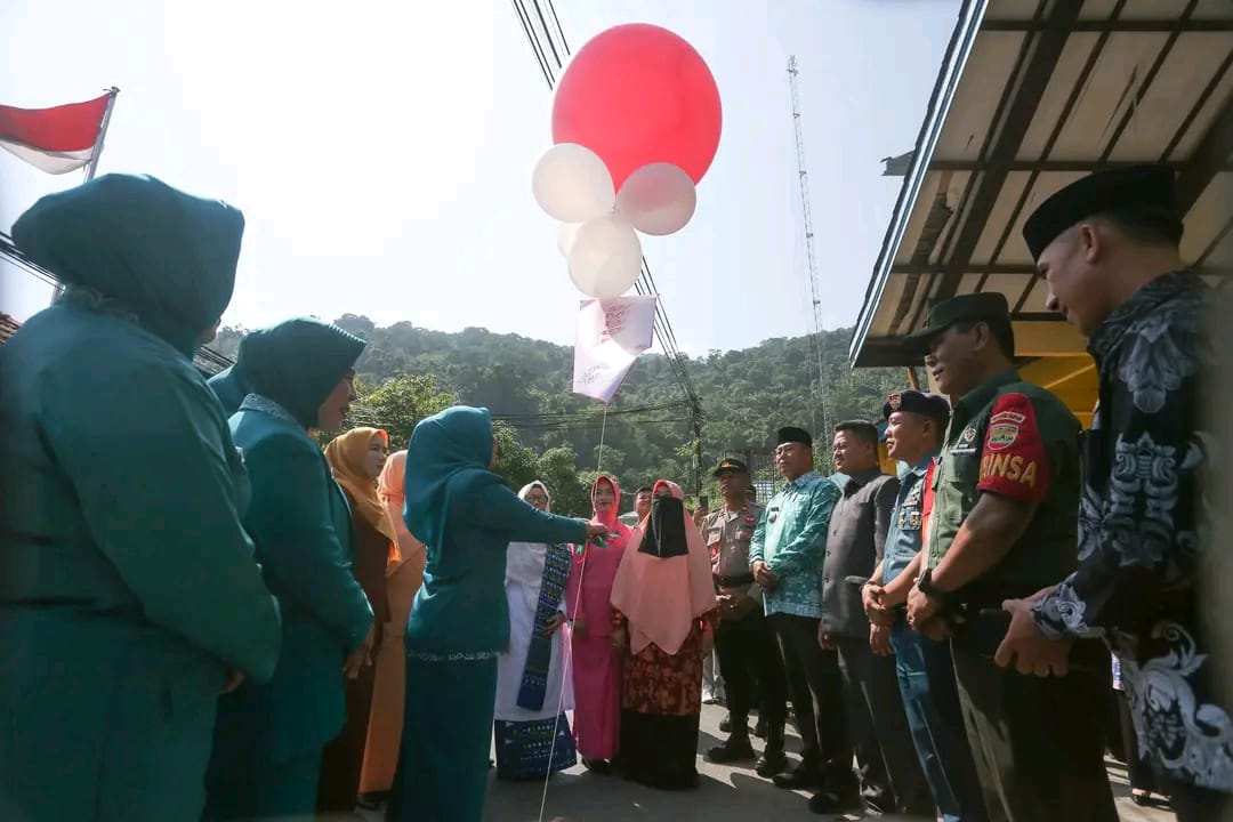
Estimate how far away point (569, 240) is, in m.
4.191
